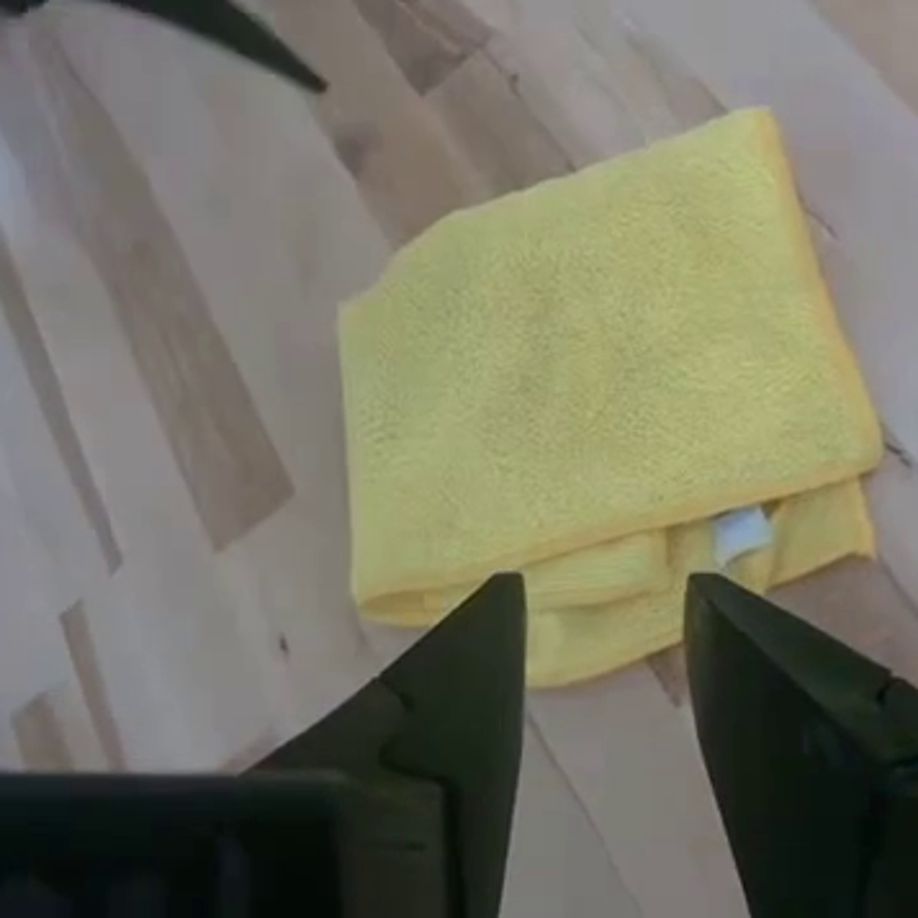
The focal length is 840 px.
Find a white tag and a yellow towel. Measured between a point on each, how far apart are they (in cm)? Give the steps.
White tag: at (741, 528), depth ≈ 26.2 cm
Yellow towel: at (605, 389), depth ≈ 27.8 cm
Difference across the image ≈ 6.1 cm
Depth difference = 27.8 - 26.2 = 1.6 cm
Distance = √(difference across the image² + depth difference²) = √(6.1² + 1.6²) = 6.3 cm
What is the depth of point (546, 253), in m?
0.296
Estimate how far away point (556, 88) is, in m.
0.329
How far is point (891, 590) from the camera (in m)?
0.251
